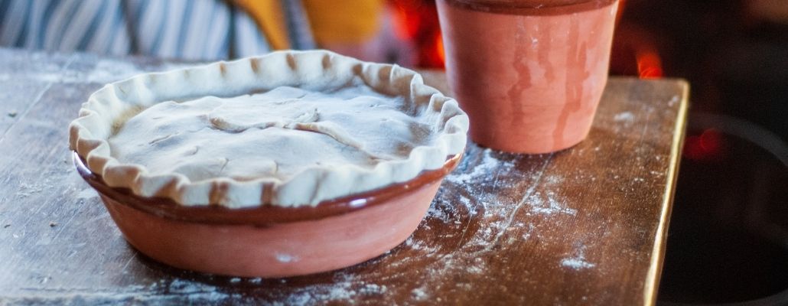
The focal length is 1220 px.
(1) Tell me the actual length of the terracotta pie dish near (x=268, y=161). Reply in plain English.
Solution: close to 0.240 meters
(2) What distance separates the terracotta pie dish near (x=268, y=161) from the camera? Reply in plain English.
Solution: Its depth is about 0.745 meters.
